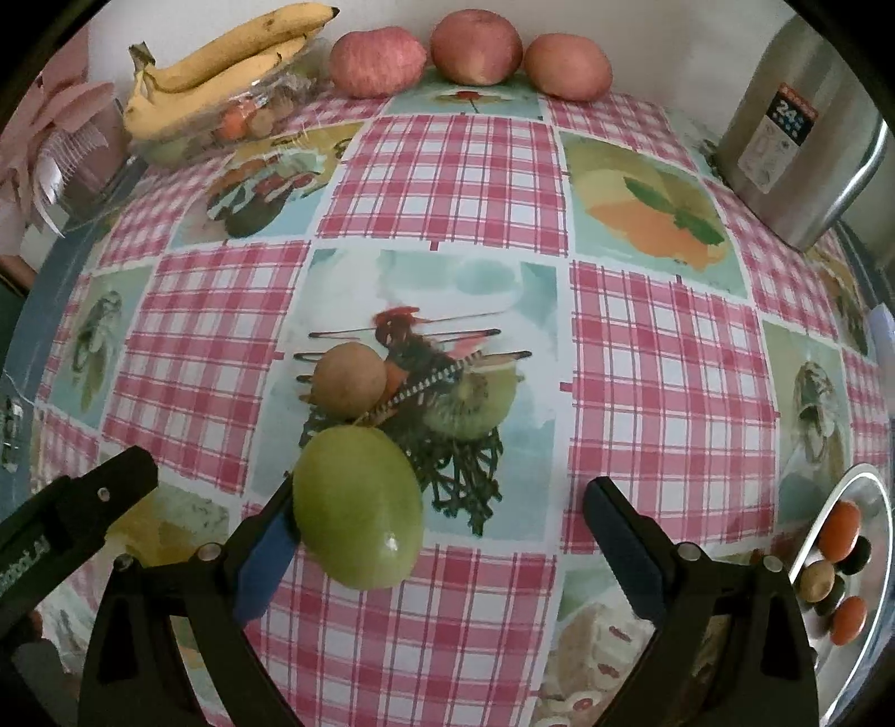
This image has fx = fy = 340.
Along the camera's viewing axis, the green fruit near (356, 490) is 3 inches out.
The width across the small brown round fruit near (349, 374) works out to 1 inch.
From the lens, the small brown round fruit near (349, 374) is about 4 inches away.
